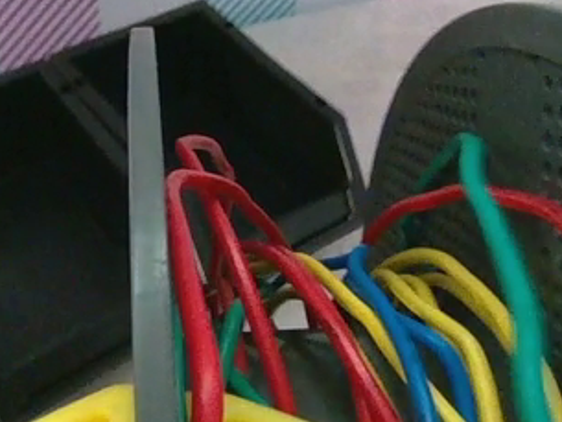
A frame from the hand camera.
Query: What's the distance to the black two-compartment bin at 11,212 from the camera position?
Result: The black two-compartment bin at 11,212 is at a depth of 0.44 meters.
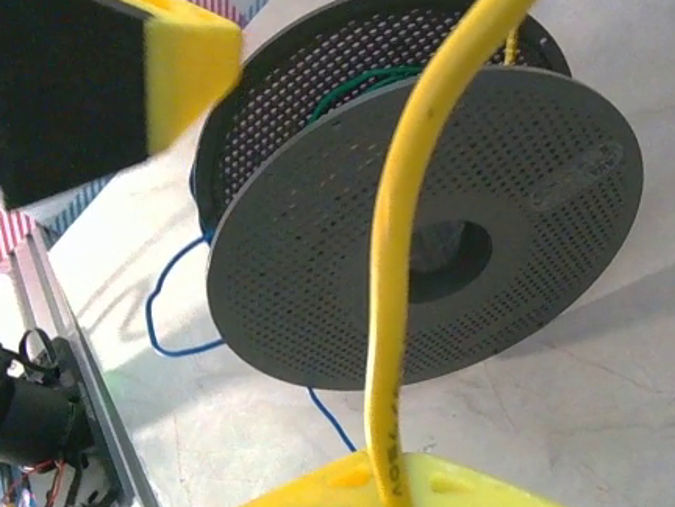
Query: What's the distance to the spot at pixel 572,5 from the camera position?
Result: The spot at pixel 572,5 is at a depth of 0.44 meters.
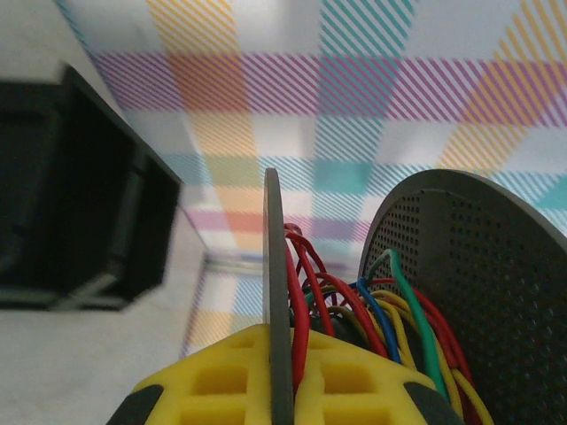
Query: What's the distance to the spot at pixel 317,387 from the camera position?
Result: The spot at pixel 317,387 is at a depth of 0.06 meters.
